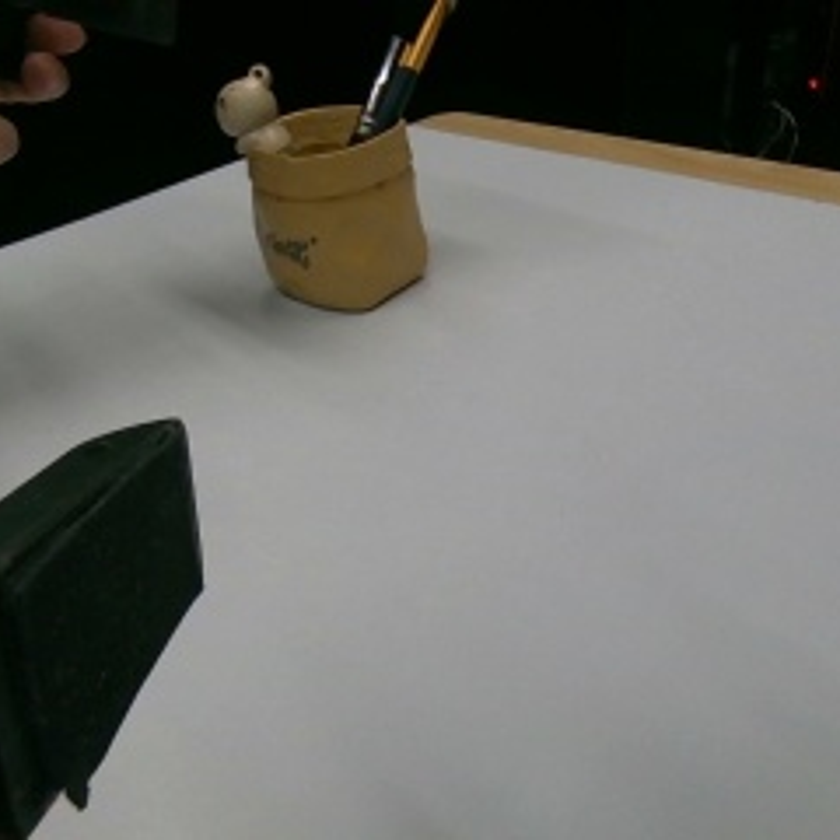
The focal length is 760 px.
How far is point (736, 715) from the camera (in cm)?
17.8
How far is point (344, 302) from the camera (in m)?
0.359
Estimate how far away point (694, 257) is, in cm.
37.1
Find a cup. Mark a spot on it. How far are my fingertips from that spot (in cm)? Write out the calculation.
Where the fingertips would meet: pixel (544, 464), depth: about 11.2 cm
Cup: pixel (341, 229), depth: about 33.8 cm
Forward = object depth - fingertip depth = 33.8 - 11.2 = 22.6 cm
Right of the fingertips: about -7.3 cm
Down from the fingertips: about -9.1 cm
Straight-line distance = sqrt(forward^2 + right^2 + down^2) = sqrt(22.6^2 + (-7.3)^2 + (-9.1)^2) = 25.4 cm
